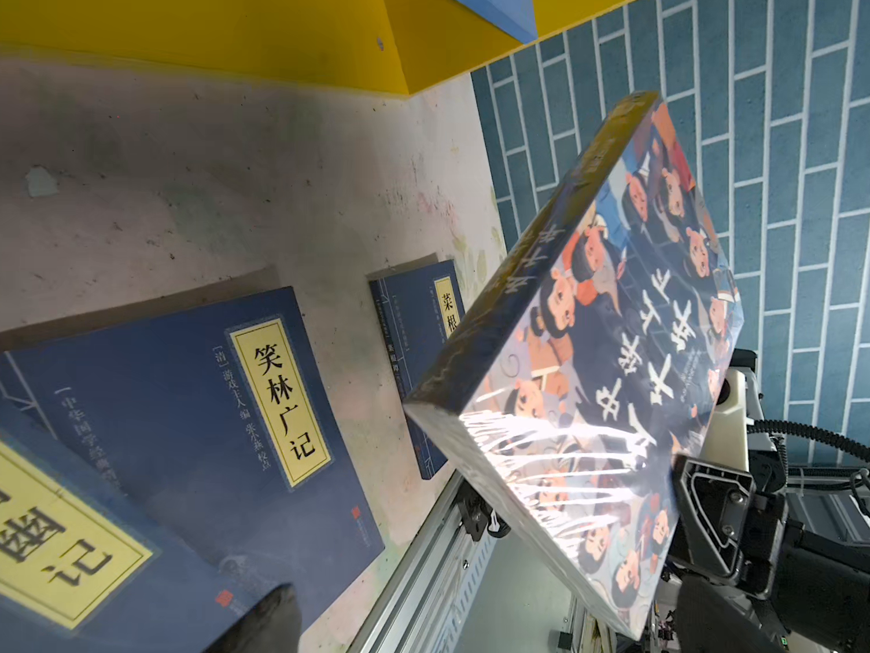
As seen from the camera, a string stretched from the gripper to the big cartoon-face book at (607, 353) would run in which direction, left or right?
right
Moving the big cartoon-face book at (607, 353) only sideways to close the gap with the navy books at (187, 425), does it go right or left?
left
Could the gripper sweep through the whole left half of the photo and hit the navy books at (187, 425)?
yes
